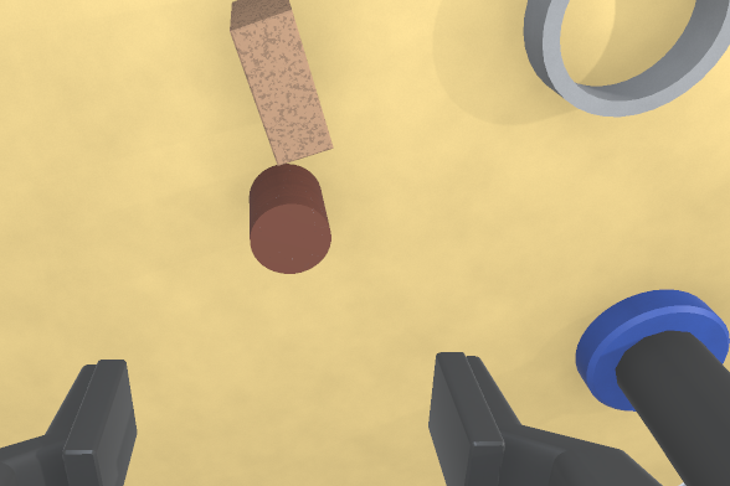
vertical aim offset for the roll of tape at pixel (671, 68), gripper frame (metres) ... up by 0.030
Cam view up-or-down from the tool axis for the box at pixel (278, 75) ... up
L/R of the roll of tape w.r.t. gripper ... right
